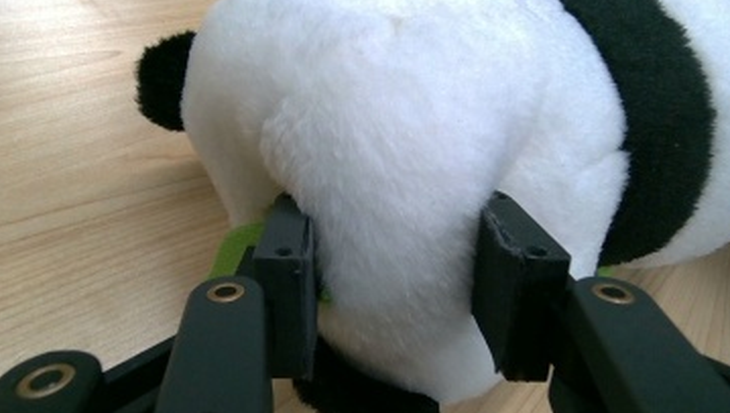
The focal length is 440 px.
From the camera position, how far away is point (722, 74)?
11.7 centimetres

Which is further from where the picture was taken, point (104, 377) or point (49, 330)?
point (49, 330)

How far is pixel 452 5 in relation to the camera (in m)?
0.10

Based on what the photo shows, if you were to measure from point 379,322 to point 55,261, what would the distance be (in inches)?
4.16

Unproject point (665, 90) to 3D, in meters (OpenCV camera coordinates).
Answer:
(0.077, -0.030, 0.116)

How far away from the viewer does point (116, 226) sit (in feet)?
0.49

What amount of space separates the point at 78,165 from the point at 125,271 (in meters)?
0.05

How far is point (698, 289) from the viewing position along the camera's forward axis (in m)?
0.25

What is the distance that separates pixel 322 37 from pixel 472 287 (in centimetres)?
6.6

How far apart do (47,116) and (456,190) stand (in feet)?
0.52

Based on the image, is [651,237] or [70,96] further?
[70,96]

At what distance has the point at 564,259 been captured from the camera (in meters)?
0.07

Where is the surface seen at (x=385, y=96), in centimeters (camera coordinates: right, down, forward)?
(0.4, -2.3, 9.5)

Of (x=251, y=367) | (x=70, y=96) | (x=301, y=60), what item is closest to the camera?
(x=251, y=367)

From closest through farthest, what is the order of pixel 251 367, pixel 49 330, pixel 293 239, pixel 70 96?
pixel 251 367 → pixel 293 239 → pixel 49 330 → pixel 70 96

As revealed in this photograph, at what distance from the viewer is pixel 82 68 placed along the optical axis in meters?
0.18

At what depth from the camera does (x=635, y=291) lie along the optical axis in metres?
0.07

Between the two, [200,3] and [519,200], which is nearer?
[519,200]

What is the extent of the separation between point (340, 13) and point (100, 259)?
0.11m

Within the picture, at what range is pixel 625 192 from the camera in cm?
12.2

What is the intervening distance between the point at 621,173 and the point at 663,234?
1.16 inches

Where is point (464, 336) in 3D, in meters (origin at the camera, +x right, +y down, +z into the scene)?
(0.025, 0.033, 0.110)

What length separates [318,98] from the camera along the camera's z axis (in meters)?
0.10
